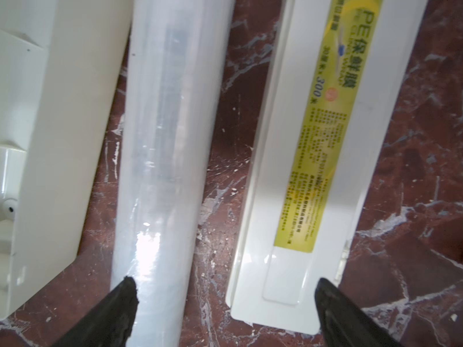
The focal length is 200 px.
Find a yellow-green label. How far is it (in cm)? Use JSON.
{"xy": [352, 15], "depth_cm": 12.3}
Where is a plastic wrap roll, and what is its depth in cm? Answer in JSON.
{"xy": [179, 38], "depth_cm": 11.8}
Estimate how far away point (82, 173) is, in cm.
16.1
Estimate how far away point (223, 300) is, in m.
0.196
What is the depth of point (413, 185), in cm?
16.9
